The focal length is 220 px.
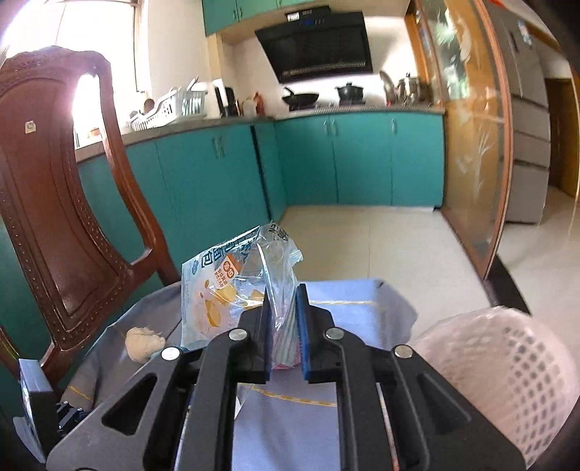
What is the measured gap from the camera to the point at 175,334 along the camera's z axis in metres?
0.29

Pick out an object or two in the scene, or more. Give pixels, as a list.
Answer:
- clear bread bag (232, 290)
- white lattice basket (508, 370)

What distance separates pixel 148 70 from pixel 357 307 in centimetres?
169.7

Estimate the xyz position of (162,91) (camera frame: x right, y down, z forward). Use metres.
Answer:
(-0.850, -0.981, 1.110)

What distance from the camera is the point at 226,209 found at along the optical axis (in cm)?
107.0

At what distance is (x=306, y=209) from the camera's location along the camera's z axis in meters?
1.78

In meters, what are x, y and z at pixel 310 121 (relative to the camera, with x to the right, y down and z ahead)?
(0.162, -0.812, 1.448)

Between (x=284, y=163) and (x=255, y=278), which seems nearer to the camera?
(x=255, y=278)

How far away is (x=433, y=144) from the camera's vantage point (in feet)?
4.01

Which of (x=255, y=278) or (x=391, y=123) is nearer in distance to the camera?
(x=255, y=278)

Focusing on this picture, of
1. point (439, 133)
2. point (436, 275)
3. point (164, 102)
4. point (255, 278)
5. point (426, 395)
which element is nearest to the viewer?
point (426, 395)

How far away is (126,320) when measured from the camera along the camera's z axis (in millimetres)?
303

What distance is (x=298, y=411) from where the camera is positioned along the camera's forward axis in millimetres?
172

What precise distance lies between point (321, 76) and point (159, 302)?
2.04 m

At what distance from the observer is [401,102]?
1336 mm

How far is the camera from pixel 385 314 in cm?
28.1

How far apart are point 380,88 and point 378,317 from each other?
196.4 centimetres

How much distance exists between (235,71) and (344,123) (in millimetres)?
1363
